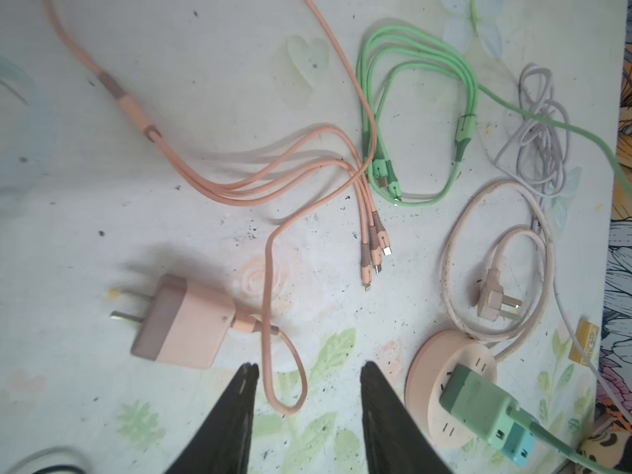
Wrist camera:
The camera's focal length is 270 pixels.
- Estimate depth: the pink three-pin plug at <495, 297>. Report lengths in inches. Round it.
- Maybe 11 inches.
- What's the length of the vector from the pink three-pin plug at <495, 297> to the round pink socket at <427, 369>? Report lengths in inches. Round it.
- About 4 inches.
- Work out how much farther the round pink socket at <427, 369> lies from the camera than the surface at <235, 137> does. Report lengths in inches. Round it.
- 3 inches behind.
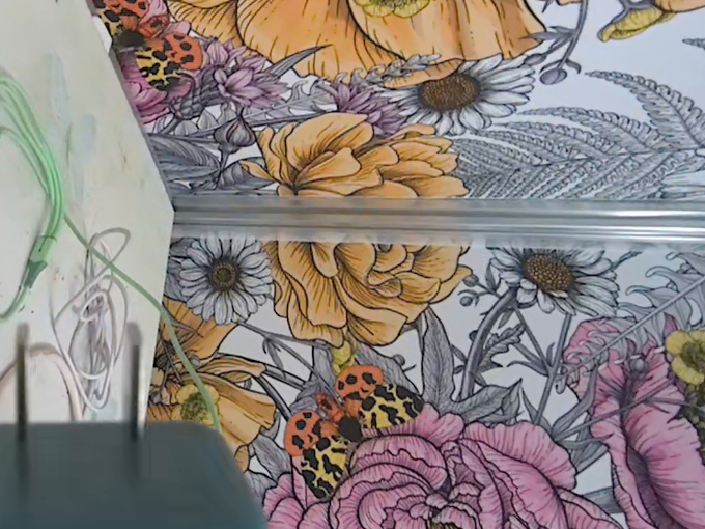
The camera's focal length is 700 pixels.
- Estimate depth: the surface at <467, 505>. Report lengths in inches. Round it.
- Maybe 33 inches.
- What's the length of the vector from the surface at <593, 445> to the surface at <69, 35>? Report lengths in inches. Round it.
- About 26 inches.
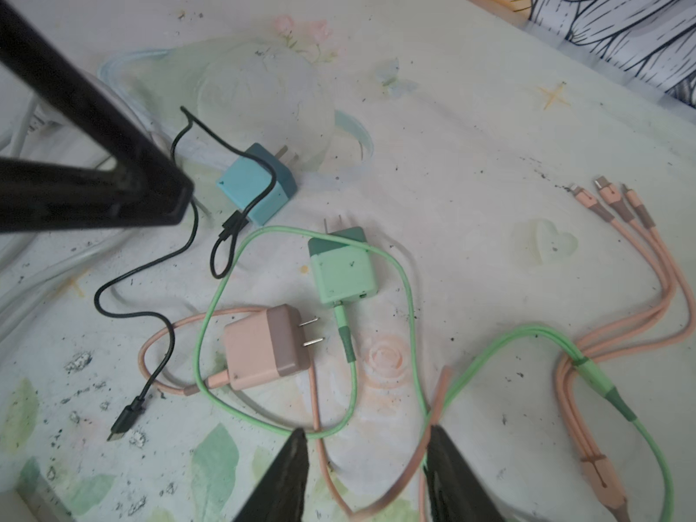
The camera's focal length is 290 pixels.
- Estimate depth: the surface at <444, 168>. Report lengths in inches. Round it.
- Maybe 10 inches.
- What's the length of the vector from the surface at <466, 345> to the surface at <314, 151>? Report lengths in inches. Round it.
- About 8 inches.
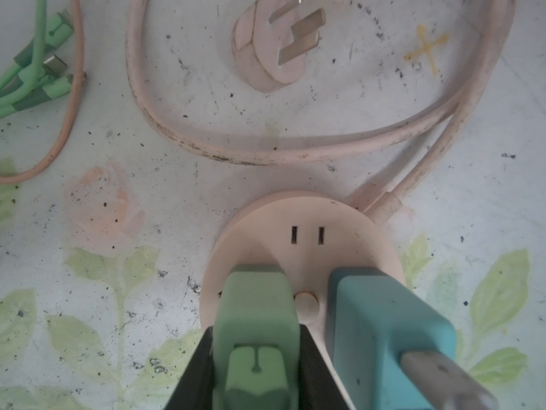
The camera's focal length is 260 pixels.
- Estimate depth: the teal adapter at <386, 324>. Report lengths in inches. Round it.
- Maybe 3 inches.
- What's the length of the vector from the surface at <370, 262> to the surface at <460, 333>? Report lengths in inches. Round it.
- About 4 inches.
